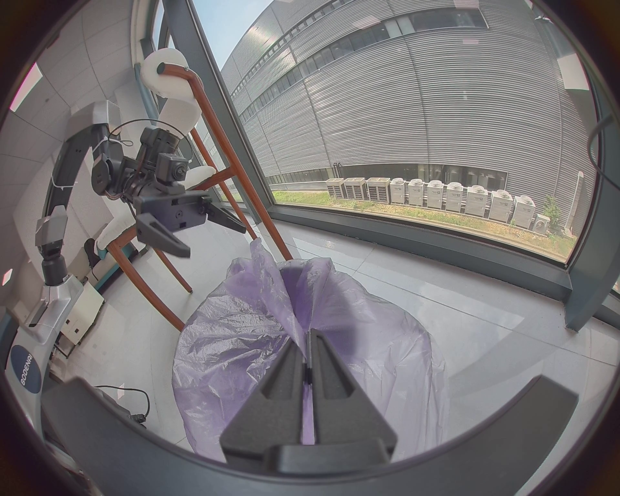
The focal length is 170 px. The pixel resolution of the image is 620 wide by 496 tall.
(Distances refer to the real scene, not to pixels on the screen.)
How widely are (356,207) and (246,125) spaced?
0.777m

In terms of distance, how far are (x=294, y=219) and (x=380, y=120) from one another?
607 mm

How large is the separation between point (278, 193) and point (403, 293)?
0.895 m

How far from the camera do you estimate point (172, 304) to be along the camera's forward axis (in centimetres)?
67.7

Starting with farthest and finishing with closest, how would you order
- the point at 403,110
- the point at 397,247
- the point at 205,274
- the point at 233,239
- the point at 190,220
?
the point at 233,239 → the point at 205,274 → the point at 397,247 → the point at 403,110 → the point at 190,220

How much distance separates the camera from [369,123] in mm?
413

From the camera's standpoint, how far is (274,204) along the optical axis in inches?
43.35

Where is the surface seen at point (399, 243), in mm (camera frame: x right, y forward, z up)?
(288, 491, 15)

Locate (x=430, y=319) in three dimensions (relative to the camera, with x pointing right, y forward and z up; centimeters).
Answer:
(27.7, 31.3, -16.1)

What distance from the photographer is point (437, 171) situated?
1.202ft

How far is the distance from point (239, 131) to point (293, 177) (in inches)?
18.09

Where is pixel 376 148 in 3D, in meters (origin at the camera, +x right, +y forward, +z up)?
(0.210, 0.454, 0.313)

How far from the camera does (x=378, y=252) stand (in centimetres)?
53.5

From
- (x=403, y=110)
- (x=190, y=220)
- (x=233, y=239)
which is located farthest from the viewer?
(x=233, y=239)

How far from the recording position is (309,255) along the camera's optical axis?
665 millimetres

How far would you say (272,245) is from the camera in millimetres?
837

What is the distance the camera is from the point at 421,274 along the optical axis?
41.0 cm

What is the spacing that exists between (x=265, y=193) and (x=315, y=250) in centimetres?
63.5

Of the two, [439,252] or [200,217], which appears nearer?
[200,217]

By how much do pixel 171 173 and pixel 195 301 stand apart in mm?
684

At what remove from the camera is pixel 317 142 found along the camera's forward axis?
1.930ft

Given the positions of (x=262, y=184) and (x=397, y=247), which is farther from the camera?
(x=262, y=184)

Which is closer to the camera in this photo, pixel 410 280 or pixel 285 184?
pixel 410 280
